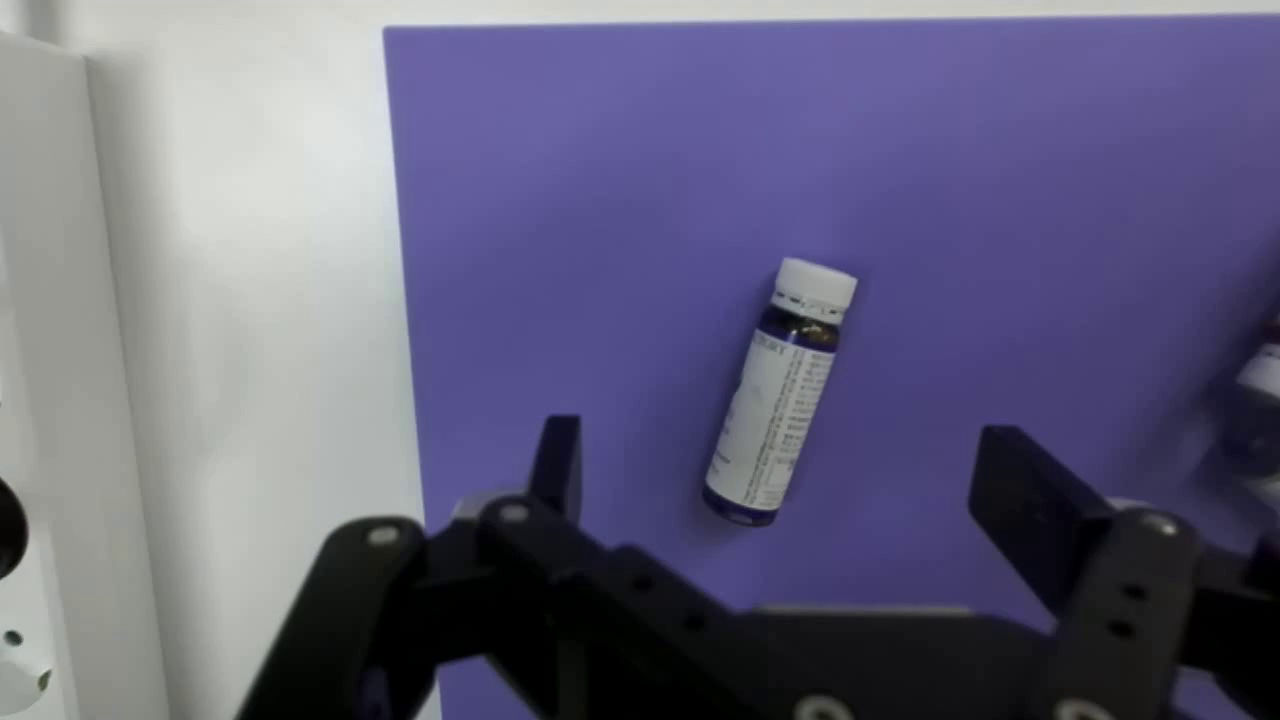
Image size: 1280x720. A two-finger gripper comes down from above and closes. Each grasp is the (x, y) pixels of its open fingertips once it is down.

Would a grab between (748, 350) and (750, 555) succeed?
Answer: No

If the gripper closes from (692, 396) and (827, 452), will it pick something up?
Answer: Yes

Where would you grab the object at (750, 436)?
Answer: [[701, 372], [841, 411]]

